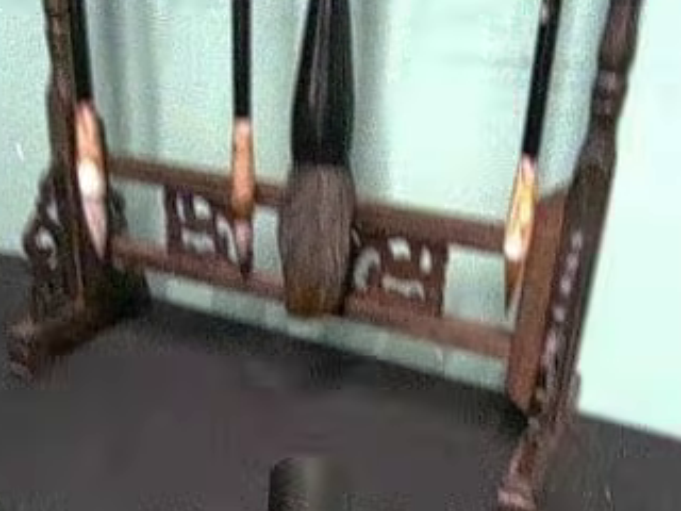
how far away is pixel (335, 435) from the camera in this shot
[millimetres] 378 mm
How much distance separates the camera from pixel (181, 341) in millimetres? 451 mm
Looking at this photo, is pixel (271, 343) farther from the camera than pixel (464, 165)? Reply YES or NO. YES
For my depth test, please say which of pixel (620, 56) and pixel (143, 67) is the farther object. pixel (143, 67)
Please give distance of pixel (464, 165) from pixel (620, 56). [millimetres] 109 mm
What's the distance from my viewpoint to pixel (579, 171) in millimetres? 308 mm
